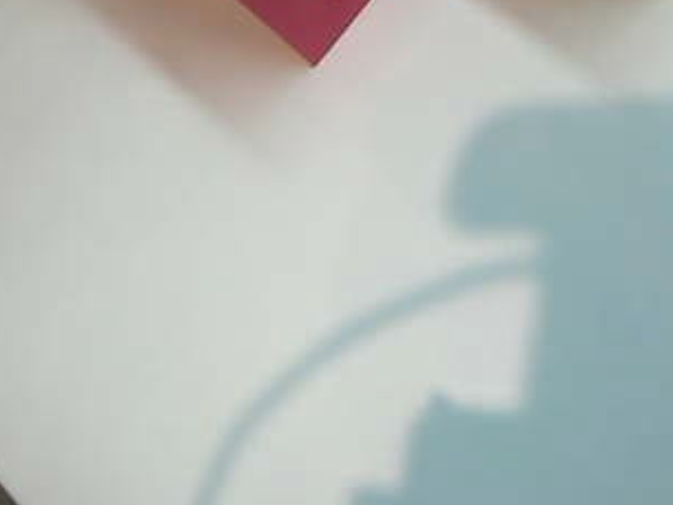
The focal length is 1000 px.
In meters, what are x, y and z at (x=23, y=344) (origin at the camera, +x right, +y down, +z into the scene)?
(-0.085, 0.025, 0.268)

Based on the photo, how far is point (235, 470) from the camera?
246 millimetres

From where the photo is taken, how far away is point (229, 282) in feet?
0.827

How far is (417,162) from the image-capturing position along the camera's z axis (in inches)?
9.50

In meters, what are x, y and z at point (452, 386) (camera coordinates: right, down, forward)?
(0.027, 0.031, 0.232)

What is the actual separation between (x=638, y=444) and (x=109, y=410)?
0.427 ft

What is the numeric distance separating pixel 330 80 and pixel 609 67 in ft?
0.213

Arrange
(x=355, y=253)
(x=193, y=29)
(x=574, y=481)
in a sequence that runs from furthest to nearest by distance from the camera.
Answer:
(x=193, y=29) > (x=355, y=253) > (x=574, y=481)

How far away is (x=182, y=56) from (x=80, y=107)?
3.2cm

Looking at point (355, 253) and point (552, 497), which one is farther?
point (355, 253)

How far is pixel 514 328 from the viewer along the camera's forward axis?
230 millimetres

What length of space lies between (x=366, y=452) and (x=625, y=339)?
0.064 meters

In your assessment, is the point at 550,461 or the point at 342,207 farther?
the point at 342,207

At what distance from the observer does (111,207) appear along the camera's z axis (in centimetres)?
26.5

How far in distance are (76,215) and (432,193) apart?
9.7 centimetres

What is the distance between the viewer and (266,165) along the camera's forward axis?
0.253 metres

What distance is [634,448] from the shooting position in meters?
0.219

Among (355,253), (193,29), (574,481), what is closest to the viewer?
(574,481)

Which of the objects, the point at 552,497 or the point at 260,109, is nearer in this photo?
the point at 552,497

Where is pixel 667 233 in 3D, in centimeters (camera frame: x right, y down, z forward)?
(7.1, -0.4, 22.3)

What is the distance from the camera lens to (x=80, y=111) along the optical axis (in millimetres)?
271

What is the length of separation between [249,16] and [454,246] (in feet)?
0.263

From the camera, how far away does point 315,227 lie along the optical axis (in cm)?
24.7
